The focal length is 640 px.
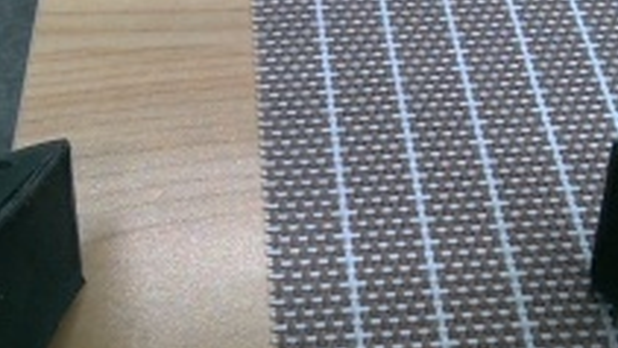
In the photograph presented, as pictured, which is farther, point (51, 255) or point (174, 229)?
point (174, 229)

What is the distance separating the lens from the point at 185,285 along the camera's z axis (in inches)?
3.98

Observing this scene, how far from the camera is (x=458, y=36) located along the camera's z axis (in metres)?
0.124

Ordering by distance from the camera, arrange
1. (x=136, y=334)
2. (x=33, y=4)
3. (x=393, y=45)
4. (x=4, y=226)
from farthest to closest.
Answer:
1. (x=33, y=4)
2. (x=393, y=45)
3. (x=136, y=334)
4. (x=4, y=226)

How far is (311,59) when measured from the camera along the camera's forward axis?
12.0 cm

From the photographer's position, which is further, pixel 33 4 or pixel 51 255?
pixel 33 4

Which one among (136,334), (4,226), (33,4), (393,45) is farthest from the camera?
(33,4)

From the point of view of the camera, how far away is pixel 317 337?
9.8cm

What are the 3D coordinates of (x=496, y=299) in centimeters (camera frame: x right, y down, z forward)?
(2.9, 2.0, 10.2)

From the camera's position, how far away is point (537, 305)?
102mm

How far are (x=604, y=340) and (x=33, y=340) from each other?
0.082 meters

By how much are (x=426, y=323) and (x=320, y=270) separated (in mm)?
18

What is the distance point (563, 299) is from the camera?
0.103 metres

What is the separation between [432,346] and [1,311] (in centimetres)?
6.1

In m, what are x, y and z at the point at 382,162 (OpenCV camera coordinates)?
(0.013, -0.002, 0.112)

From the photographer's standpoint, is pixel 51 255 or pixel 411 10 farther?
pixel 411 10

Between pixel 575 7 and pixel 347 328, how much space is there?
8.0 centimetres

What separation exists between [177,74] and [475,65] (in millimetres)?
57

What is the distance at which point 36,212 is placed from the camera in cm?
7.7

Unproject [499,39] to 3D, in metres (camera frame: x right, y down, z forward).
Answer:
(0.037, -0.026, 0.124)

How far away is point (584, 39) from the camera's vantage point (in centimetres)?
12.5

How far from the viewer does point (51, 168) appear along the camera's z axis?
0.081m
